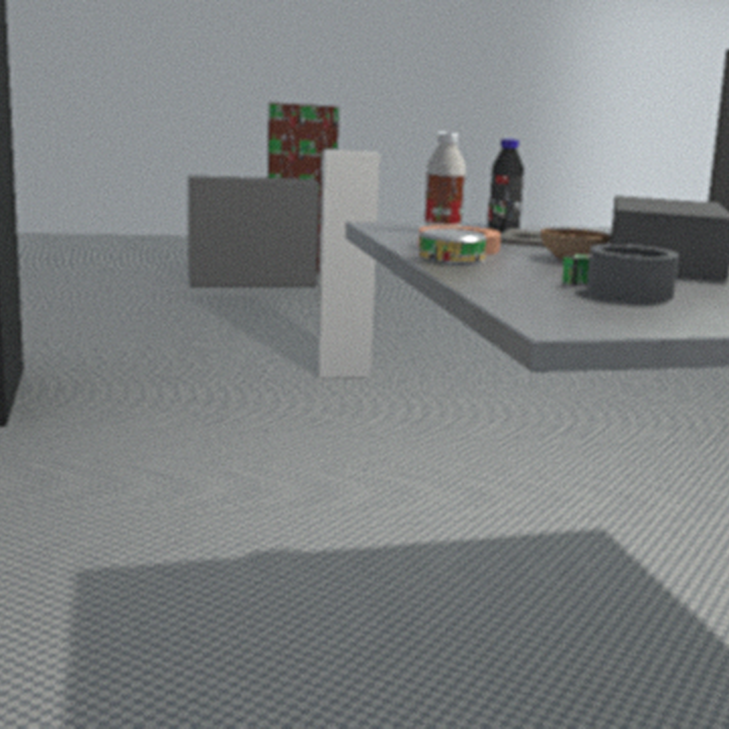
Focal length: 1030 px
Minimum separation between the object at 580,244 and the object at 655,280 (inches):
5.4
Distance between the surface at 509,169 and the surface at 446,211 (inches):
6.0
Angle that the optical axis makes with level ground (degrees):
15
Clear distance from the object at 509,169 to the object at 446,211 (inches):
3.4
